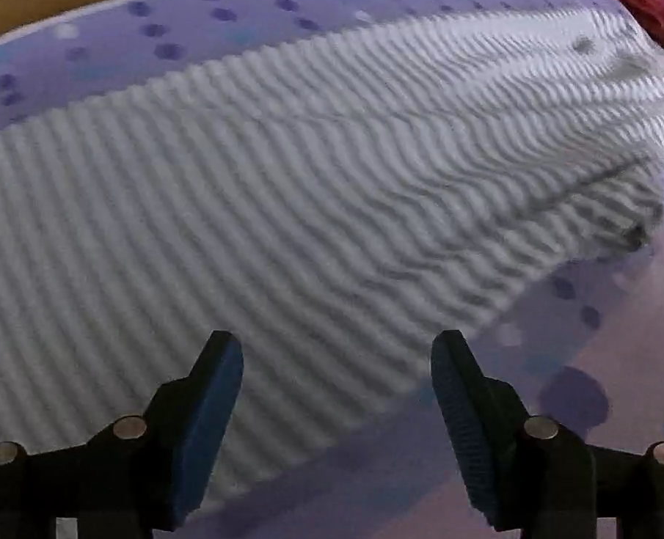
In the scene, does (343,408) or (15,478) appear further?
(343,408)

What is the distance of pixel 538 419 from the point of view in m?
0.079

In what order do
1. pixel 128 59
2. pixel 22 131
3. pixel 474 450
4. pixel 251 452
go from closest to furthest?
pixel 474 450 → pixel 251 452 → pixel 22 131 → pixel 128 59

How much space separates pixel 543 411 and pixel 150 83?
22.3 centimetres

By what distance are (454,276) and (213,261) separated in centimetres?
9.2

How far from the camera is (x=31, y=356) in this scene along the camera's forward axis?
4.93 inches

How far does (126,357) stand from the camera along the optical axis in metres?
0.135

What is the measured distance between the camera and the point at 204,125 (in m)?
0.180

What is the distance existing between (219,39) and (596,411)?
258 mm

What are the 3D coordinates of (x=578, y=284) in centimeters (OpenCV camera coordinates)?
(11.8, 0.9, 19.4)

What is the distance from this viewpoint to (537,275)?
0.603 feet

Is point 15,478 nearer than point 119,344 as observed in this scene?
Yes

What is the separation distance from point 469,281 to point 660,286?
13.9cm

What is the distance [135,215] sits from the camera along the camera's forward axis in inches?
6.13

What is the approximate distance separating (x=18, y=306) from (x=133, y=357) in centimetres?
4.8

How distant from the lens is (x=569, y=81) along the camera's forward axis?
273 millimetres

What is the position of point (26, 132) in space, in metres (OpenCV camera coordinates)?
(-0.134, -0.056, 0.158)

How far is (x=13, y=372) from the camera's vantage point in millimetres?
121

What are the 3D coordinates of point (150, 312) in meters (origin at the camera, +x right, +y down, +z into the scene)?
(-0.061, 0.015, 0.143)

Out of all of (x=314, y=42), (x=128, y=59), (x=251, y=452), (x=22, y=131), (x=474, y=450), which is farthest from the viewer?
(x=314, y=42)

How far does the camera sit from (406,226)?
18.2 centimetres

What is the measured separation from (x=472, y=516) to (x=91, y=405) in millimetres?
133

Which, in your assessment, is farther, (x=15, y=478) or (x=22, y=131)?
(x=22, y=131)
